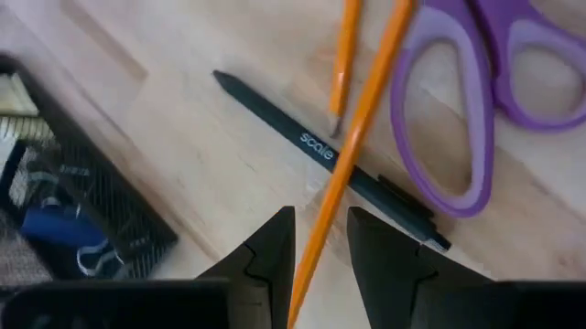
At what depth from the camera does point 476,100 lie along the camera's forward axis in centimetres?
11.7

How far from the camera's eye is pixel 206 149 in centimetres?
17.3

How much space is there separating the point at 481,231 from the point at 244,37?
0.150 meters

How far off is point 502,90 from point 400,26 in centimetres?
4.8

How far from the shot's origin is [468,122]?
12.4 cm

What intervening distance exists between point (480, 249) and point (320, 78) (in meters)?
0.106

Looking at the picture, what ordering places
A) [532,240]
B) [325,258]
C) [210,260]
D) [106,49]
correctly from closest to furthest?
[532,240], [325,258], [210,260], [106,49]

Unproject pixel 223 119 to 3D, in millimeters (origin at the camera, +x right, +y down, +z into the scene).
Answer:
(-40, -28, 168)

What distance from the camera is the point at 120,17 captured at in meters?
0.192

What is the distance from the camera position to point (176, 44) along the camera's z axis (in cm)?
17.6

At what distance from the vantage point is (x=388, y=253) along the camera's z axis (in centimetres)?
7.0

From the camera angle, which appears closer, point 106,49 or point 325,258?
point 325,258

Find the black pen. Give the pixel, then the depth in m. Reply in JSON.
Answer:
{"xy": [320, 153], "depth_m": 0.142}

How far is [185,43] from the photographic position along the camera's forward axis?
17.4cm

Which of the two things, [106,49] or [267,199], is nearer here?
[267,199]

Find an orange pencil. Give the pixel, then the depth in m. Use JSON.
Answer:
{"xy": [352, 145], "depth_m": 0.131}

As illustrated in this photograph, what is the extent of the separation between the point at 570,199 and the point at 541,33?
0.214 ft

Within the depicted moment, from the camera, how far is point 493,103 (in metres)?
0.117

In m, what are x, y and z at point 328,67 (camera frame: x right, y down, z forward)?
(0.016, -0.050, 0.145)
